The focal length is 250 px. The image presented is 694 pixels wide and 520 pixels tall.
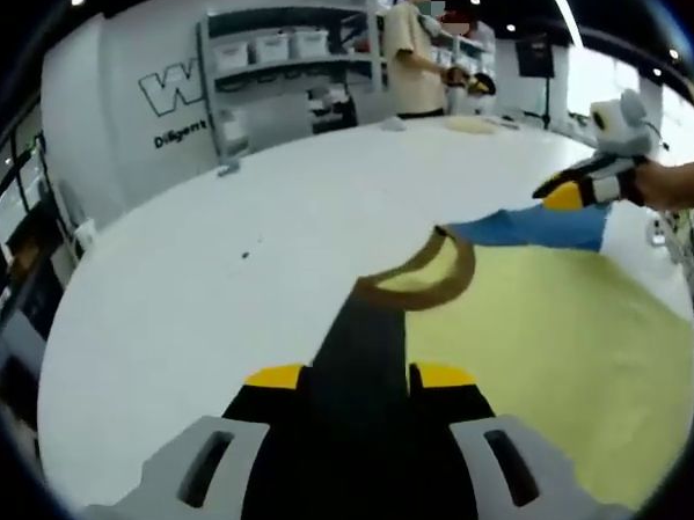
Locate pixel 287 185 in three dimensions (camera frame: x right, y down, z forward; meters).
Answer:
(-0.119, -0.147, 0.468)

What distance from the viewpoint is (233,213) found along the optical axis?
0.402 metres

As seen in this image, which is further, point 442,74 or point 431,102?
point 431,102

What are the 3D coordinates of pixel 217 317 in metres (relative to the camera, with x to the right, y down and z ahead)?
(-0.132, 0.059, 0.221)

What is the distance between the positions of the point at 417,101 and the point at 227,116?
1543mm

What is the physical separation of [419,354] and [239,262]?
234 mm

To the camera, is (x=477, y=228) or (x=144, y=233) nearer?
(x=477, y=228)

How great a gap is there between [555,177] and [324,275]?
30.9 centimetres

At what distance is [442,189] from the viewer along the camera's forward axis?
1.288ft

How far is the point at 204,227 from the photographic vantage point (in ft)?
1.242

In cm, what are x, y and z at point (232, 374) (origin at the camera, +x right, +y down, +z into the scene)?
(-9.5, 9.4, 17.1)

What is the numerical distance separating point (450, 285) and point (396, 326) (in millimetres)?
70

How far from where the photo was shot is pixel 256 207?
0.407 meters

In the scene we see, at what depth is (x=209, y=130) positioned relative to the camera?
72.67 inches

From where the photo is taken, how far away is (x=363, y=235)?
0.303m

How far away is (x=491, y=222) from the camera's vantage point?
0.289m

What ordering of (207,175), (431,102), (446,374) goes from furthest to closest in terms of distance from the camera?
(431,102) > (207,175) > (446,374)

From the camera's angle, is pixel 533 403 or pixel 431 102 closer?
pixel 533 403

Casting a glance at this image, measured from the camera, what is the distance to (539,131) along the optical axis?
106.6 centimetres

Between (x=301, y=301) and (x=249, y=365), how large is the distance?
0.079 m

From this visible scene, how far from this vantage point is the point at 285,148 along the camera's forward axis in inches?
30.02

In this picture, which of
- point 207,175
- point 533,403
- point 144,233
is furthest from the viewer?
point 207,175

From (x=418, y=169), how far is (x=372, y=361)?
42.2 centimetres
